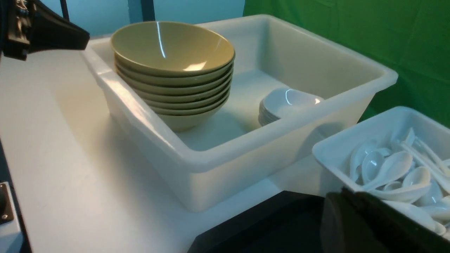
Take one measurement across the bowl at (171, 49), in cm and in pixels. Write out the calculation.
Physical span: about 22.7 cm
Opposite edges: (111, 46), (234, 52)
Span in pixels = sqrt((234 - 111)^2 + (52 - 46)^2) = 123 px
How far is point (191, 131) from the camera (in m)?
0.668
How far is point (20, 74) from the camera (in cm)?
80.3
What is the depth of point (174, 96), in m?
0.540
